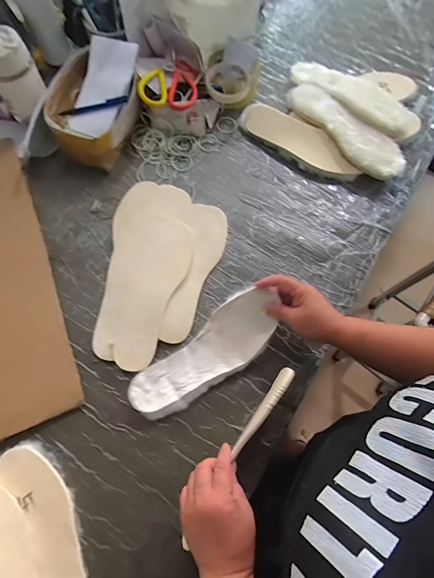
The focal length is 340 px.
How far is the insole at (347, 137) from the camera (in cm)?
68.4
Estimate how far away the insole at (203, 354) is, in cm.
52.4
